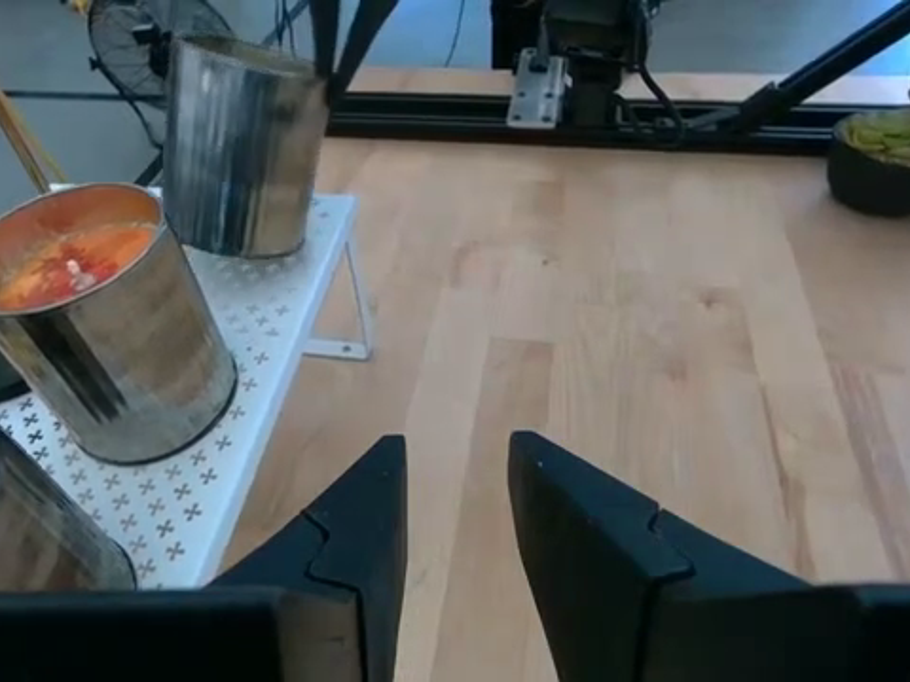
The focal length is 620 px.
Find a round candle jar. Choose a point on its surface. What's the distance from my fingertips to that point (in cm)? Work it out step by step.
Where the fingertips would meet: at (452, 454), depth ≈ 11.0 cm
Round candle jar: at (139, 376), depth ≈ 22.5 cm
Ahead = object depth − fingertip depth = 22.5 − 11.0 = 11.5 cm
Right of the fingertips ≈ -10.4 cm
Down from the fingertips ≈ -0.9 cm
Distance = √(ahead² + right² + down²) = √(11.5² + (-10.4)² + (-0.9)²) = 15.5 cm
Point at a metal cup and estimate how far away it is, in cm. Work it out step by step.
Location: (249, 107)
Edges: (233, 254), (254, 46)
Span in the image = √((254 − 233)² + (254 − 46)²) = 209 px
Real span ≈ 9.7 cm
Depth = focal length × real span ÷ span in the image = 620 × 9.7 ÷ 209 = 28.8 cm
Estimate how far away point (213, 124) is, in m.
0.268
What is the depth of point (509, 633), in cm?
32.7
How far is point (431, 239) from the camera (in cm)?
56.2
